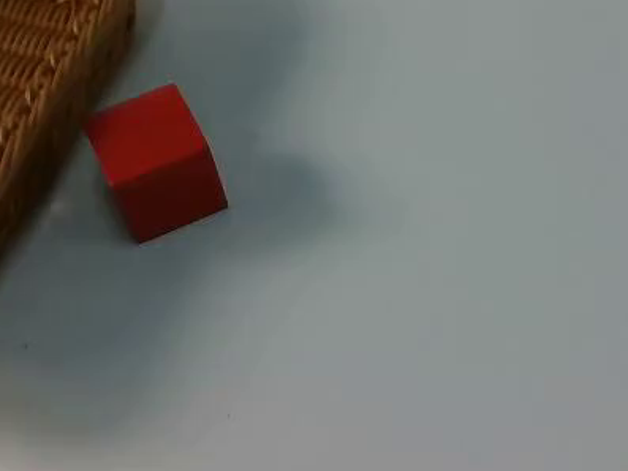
Q1. Can you tell whether the red cube is broader than 4 inches?
A1. No

Q2. What is the depth value of the red cube? [inches] Tell me briefly.
A2. Roughly 17.7 inches from the viewpoint.

